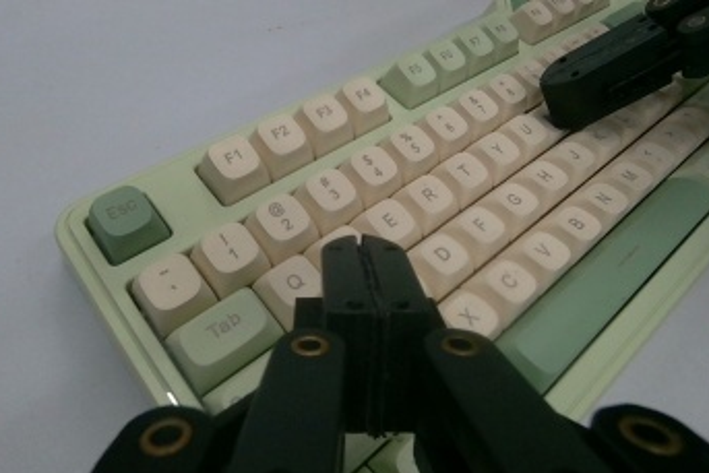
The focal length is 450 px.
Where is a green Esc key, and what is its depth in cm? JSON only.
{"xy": [127, 226], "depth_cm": 12.7}
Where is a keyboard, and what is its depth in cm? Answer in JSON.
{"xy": [559, 228], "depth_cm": 14.9}
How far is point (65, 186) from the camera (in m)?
0.181
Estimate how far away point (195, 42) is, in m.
0.243
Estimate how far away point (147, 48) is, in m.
0.237
